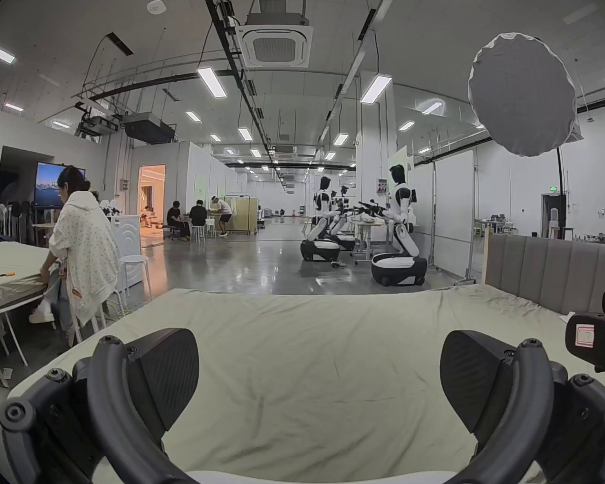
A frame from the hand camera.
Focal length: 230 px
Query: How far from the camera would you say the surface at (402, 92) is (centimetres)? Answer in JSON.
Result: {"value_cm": 628.1}
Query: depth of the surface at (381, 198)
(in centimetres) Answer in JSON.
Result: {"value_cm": 624.8}
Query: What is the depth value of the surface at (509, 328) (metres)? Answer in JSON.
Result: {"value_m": 0.648}
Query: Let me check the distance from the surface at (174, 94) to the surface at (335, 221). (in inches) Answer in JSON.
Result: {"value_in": 288.8}
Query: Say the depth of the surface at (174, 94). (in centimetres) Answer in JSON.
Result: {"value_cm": 646.8}
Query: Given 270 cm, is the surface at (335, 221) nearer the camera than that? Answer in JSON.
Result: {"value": false}
